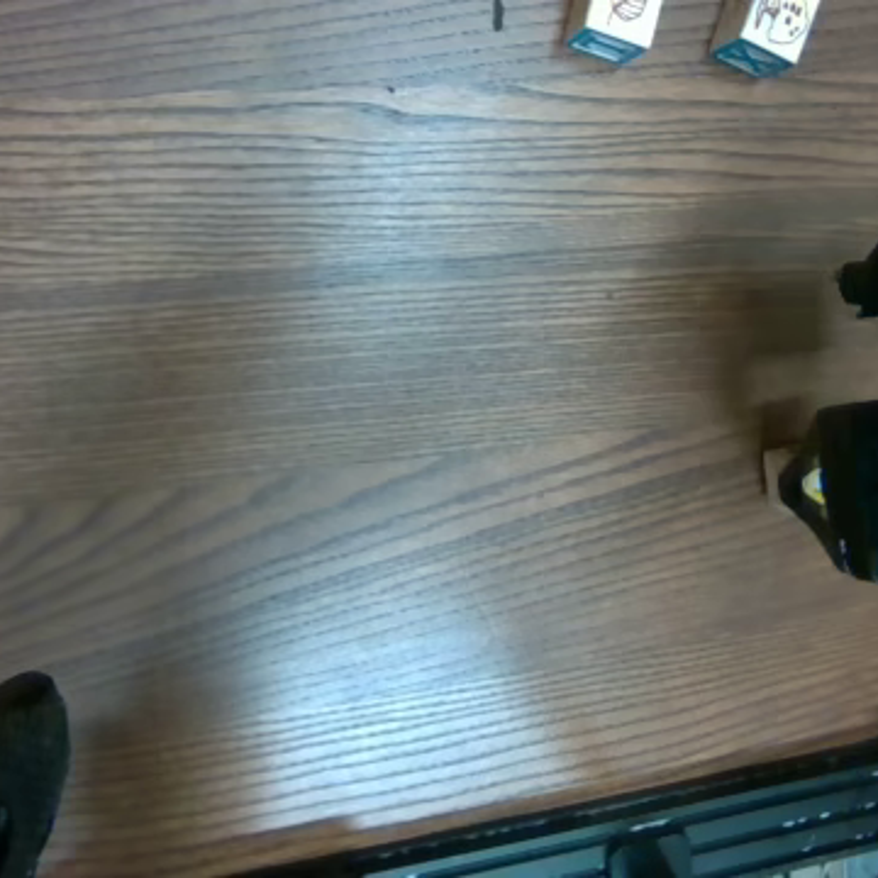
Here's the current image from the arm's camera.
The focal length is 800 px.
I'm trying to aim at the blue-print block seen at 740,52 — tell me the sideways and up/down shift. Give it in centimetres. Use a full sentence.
Pointing the fingers straight at the blue-print block seen at 740,52 calls for a shift of 12.0 centimeters right and 7.3 centimeters up.

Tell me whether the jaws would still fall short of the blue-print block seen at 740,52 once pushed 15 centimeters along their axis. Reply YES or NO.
YES

